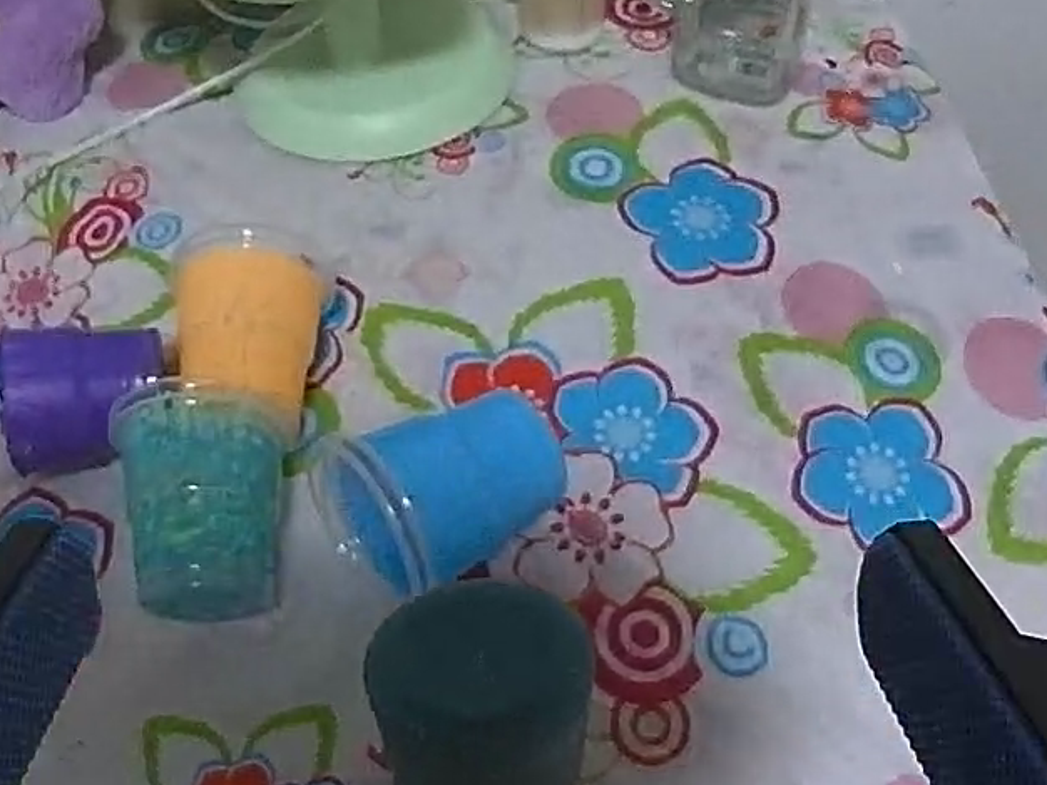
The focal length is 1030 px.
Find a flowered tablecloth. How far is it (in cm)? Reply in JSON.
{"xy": [818, 442], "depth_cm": 43.4}
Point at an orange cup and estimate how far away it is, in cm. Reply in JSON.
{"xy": [243, 322], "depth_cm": 42.7}
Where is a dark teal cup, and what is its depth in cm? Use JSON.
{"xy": [477, 708], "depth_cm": 25.6}
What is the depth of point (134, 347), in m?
0.428
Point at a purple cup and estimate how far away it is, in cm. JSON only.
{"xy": [69, 397], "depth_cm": 40.5}
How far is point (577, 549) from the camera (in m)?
0.407
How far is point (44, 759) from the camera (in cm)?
34.5
